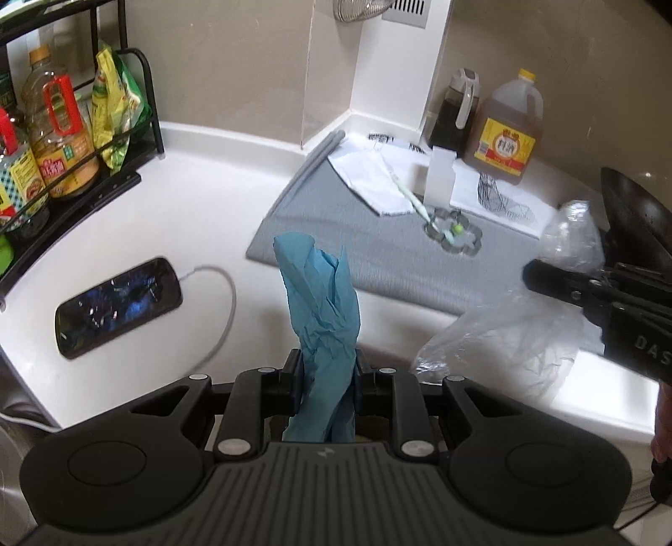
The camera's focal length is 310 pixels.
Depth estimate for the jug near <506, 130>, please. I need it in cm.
Around 49.8 centimeters
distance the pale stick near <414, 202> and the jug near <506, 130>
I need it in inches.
Around 11.6 inches
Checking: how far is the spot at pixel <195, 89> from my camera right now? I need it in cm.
Around 40.1 centimeters
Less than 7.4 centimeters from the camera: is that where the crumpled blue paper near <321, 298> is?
Nope
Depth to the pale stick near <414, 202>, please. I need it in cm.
Around 44.9 centimeters
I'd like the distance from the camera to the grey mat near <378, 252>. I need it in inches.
Around 14.4 inches
